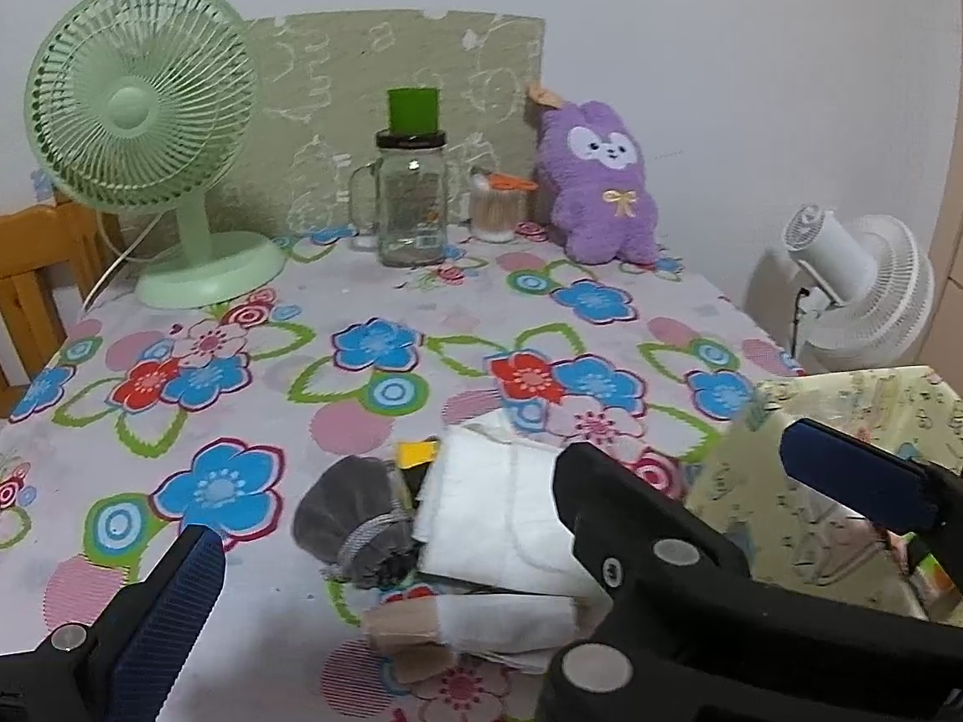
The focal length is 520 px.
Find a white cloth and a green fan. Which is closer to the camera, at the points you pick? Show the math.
White cloth: pixel (489, 523), depth: about 22.1 cm
Green fan: pixel (145, 81), depth: about 30.9 cm
Depths: 22.1 < 30.9
Closer: white cloth
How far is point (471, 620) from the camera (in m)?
0.202
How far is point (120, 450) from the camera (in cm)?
31.1
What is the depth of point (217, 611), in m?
0.223
